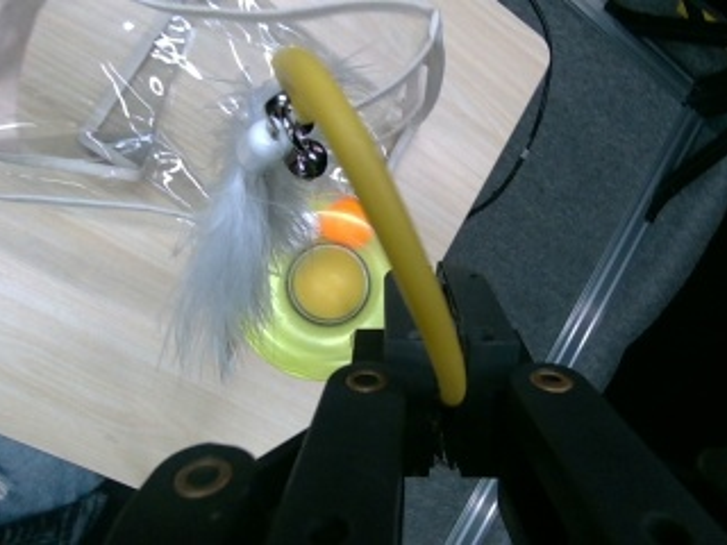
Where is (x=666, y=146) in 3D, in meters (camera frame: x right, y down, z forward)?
(0.833, -0.346, 1.308)

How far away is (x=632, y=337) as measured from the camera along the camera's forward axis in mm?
1313

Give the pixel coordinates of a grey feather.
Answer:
(226, 257)

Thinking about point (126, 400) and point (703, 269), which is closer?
point (126, 400)

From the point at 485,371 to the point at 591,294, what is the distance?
1340 millimetres

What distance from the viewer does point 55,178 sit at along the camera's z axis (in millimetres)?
435

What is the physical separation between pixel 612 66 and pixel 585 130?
0.619 feet

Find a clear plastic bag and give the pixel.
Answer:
(76, 112)

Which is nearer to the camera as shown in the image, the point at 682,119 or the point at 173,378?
the point at 173,378

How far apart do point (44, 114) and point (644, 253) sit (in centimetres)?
136.1

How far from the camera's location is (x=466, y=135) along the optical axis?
51.4 centimetres

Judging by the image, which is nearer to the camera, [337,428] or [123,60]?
[337,428]

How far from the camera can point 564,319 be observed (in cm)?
127.0

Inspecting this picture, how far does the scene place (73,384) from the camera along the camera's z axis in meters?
0.45

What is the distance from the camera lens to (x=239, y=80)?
464 millimetres

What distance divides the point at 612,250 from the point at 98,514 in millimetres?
1249

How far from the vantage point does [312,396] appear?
0.49 metres

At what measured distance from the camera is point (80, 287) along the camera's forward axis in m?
0.45

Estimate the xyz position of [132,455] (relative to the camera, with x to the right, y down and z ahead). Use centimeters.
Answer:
(-21.1, 16.8, 46.1)
